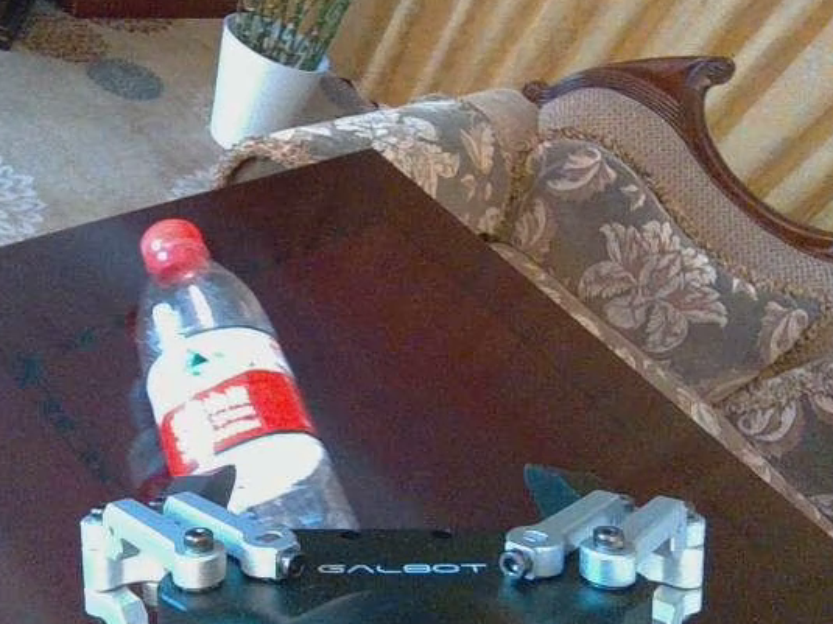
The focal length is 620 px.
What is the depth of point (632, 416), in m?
0.447
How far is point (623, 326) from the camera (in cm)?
133.3
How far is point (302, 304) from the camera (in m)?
0.389
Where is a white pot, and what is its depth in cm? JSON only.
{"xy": [260, 94], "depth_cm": 183.3}
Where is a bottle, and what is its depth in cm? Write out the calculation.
Pixel: (226, 400)
Edge pixels: (154, 418), (286, 361)
Size in pixels = √((286 − 154)² + (418 − 361)²) = 144 px
True size ≈ 6.1 cm
Depth = focal length × true size / size in pixels = 620 × 6.1 / 144 = 26.3 cm
